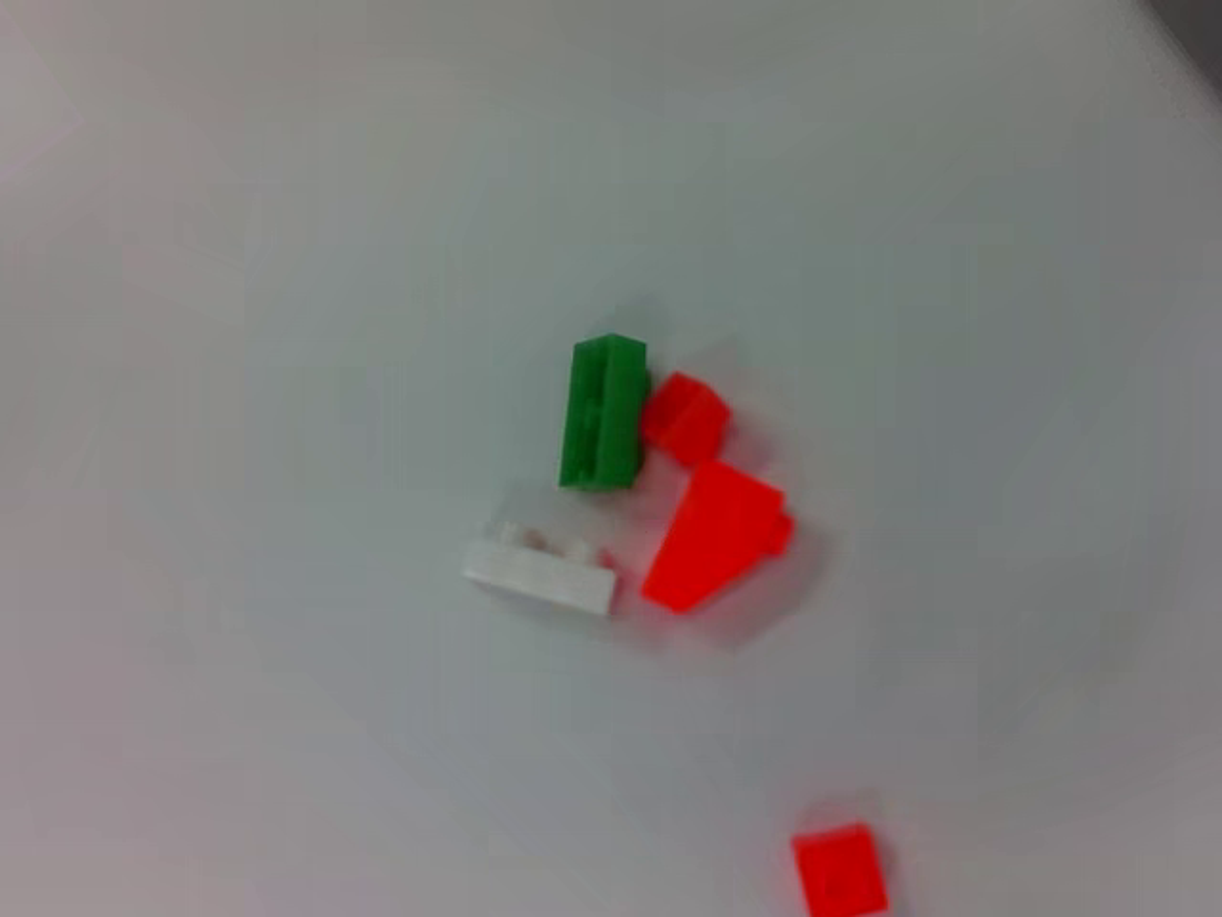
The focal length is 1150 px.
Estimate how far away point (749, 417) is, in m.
0.254
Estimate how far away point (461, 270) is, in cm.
26.1
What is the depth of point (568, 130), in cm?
26.5
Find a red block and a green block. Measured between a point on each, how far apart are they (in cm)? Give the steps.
Red block: at (837, 860), depth ≈ 24.0 cm
Green block: at (608, 381), depth ≈ 24.0 cm
Offset in the image plane ≈ 11.0 cm
Depth offset = 24.0 − 24.0 = 0.0 cm
Total distance = √(offset in the image plane² + depth offset²) = √(11.0² + 0.0²) = 11.0 cm
